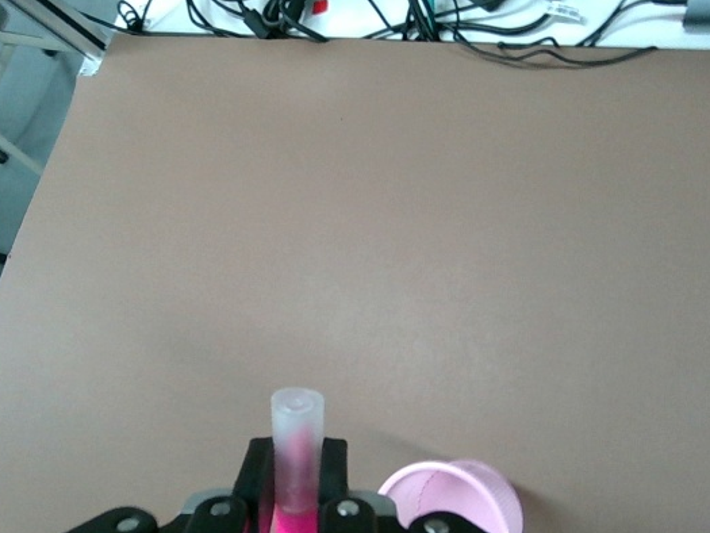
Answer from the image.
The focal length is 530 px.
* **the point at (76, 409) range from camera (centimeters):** 59.9
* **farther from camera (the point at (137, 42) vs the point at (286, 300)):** point at (137, 42)
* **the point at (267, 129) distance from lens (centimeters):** 59.3
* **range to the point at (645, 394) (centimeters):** 38.0
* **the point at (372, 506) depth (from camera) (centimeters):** 12.9
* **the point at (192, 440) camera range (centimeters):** 52.3
